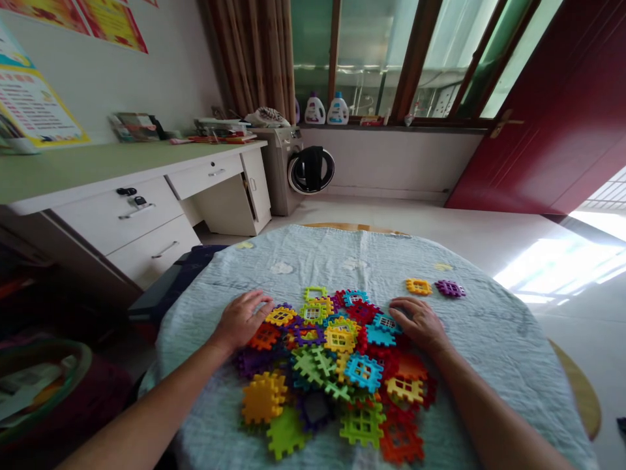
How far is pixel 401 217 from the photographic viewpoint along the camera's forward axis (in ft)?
6.07

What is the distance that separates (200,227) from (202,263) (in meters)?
1.14

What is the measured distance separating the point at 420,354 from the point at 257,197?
4.102ft

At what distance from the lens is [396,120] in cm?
173.3

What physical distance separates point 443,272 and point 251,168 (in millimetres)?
1157

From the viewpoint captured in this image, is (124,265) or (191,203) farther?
(191,203)

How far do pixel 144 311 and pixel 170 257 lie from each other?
32.9 cm

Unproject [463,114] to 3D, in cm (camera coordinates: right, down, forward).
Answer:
(128.2, -136.6, 163.5)

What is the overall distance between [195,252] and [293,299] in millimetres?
390

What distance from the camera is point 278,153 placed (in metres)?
1.41

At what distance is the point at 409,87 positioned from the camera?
61.31 inches

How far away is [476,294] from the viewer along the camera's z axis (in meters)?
0.49

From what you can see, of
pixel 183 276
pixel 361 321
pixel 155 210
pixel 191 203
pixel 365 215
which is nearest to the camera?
pixel 361 321

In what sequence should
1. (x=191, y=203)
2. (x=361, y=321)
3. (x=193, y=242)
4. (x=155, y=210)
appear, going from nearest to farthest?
1. (x=361, y=321)
2. (x=155, y=210)
3. (x=193, y=242)
4. (x=191, y=203)

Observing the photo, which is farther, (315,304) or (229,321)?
(315,304)

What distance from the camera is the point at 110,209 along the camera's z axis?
539mm

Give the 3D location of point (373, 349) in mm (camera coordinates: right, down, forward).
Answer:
(104, 259, 346)

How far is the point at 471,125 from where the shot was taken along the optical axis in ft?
5.14

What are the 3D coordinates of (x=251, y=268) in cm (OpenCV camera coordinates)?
(-16.7, 12.0, 56.5)

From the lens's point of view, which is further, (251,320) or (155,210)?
(155,210)

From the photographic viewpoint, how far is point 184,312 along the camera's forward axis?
441 mm

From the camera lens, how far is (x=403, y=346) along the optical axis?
0.36 m

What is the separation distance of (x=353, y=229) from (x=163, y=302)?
0.61 m
